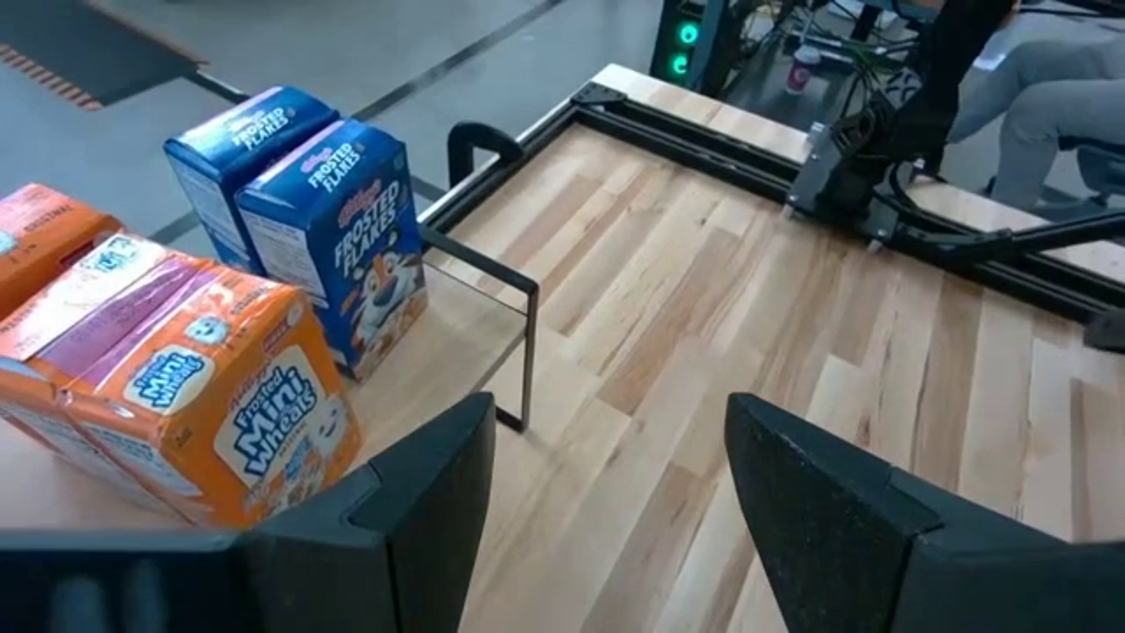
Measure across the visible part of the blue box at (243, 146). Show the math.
Actual size ≈ 8.0 cm
Endpoints: (204, 228), (272, 88)
Size in pixels = √((272 − 204)² + (228 − 88)²) = 156 px
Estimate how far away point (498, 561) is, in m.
0.414
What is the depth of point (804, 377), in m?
0.544
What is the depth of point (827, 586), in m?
0.073
